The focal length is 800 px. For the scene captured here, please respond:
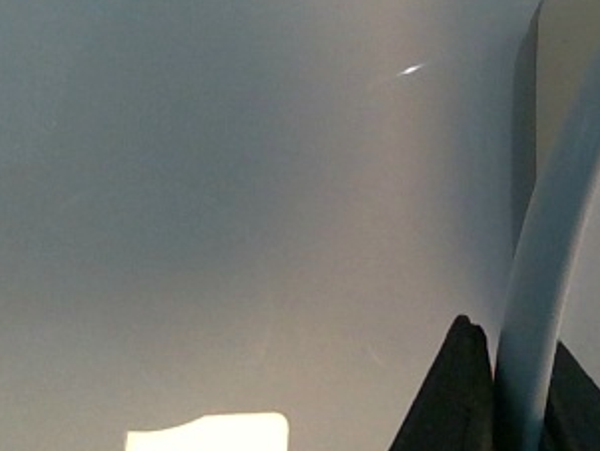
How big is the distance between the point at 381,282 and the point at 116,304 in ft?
0.409

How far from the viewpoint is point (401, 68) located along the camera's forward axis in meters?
0.410

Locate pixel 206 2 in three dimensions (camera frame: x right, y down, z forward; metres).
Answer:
(-0.043, -0.103, 0.373)

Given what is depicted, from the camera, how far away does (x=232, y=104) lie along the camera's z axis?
1.222 ft

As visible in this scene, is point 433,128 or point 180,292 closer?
point 180,292

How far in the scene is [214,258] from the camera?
361mm

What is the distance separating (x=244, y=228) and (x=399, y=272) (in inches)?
3.26

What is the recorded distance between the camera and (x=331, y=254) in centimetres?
38.4

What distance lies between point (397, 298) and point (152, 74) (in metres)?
0.156

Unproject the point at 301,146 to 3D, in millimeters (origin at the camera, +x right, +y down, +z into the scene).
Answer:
(2, -38, 384)

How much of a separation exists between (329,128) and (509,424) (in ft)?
1.040

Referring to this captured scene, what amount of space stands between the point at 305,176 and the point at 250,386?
0.099 meters

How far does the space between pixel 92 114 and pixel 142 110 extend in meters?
0.021

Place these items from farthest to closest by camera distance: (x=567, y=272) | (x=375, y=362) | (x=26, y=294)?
(x=375, y=362) > (x=26, y=294) > (x=567, y=272)

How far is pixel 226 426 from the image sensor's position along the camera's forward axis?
1.164 ft

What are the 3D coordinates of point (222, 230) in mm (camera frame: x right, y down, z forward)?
(-33, 2, 364)

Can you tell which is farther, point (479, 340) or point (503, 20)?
point (503, 20)

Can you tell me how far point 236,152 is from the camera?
37.1cm

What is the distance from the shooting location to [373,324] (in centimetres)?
38.9

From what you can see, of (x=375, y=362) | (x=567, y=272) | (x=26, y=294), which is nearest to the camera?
(x=567, y=272)

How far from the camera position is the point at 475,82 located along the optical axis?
0.428 meters

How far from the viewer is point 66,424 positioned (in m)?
0.330

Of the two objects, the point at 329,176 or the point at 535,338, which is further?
the point at 329,176
